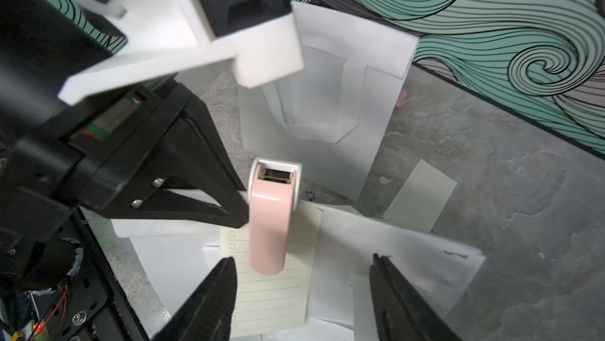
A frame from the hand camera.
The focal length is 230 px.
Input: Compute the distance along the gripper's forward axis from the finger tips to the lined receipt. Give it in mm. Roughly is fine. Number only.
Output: 52
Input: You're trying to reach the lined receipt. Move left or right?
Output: left
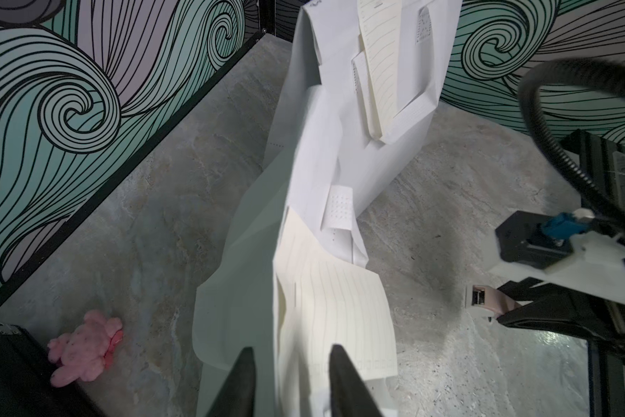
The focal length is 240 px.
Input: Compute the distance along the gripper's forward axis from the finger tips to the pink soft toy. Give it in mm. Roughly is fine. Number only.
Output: 107
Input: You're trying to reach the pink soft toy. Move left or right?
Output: left
